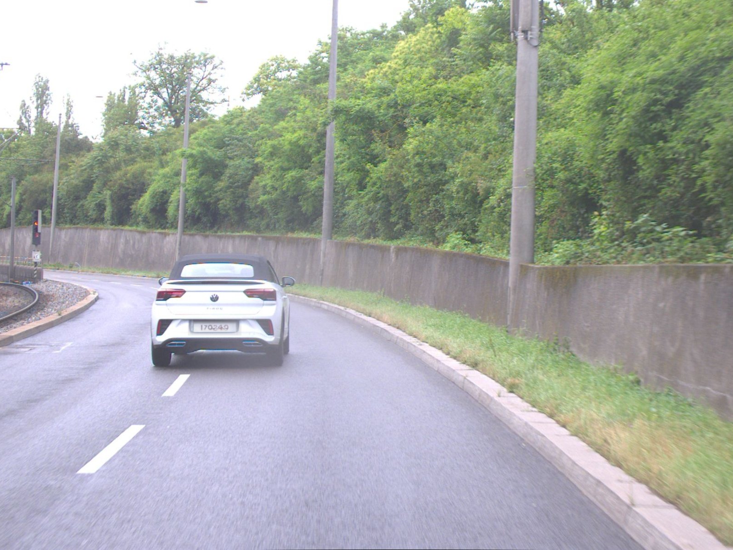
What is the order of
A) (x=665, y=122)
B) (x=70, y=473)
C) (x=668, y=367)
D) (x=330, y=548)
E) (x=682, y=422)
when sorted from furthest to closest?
(x=665, y=122)
(x=668, y=367)
(x=682, y=422)
(x=70, y=473)
(x=330, y=548)

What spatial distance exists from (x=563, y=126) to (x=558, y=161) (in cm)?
348

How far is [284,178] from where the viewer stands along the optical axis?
74020 millimetres

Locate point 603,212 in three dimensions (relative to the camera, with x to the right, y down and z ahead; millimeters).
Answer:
(3737, -981, 24750)

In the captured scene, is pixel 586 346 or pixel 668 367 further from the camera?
pixel 586 346

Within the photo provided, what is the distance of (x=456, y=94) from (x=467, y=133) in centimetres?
390

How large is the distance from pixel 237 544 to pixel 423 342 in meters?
16.7

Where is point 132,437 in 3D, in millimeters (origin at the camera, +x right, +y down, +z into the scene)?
(-1901, 1318, 12803)

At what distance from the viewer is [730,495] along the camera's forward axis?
8111 millimetres

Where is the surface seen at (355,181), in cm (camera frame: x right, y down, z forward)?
(-45, -373, 6333)

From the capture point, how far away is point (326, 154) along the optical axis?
66426 mm

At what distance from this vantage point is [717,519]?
8.03m

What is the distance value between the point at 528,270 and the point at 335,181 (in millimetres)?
38388

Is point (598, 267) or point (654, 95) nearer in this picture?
point (654, 95)

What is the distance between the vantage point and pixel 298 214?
246 ft

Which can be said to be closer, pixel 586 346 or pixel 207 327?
pixel 586 346

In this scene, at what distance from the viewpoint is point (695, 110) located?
688 inches

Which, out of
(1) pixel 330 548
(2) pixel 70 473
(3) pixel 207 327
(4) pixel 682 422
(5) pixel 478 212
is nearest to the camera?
(1) pixel 330 548

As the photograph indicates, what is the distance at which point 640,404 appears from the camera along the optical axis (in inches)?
504

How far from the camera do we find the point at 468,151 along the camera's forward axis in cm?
4203

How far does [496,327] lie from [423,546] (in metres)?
17.4

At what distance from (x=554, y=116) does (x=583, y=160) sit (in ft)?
12.3

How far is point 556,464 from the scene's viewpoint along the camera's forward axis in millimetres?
11260
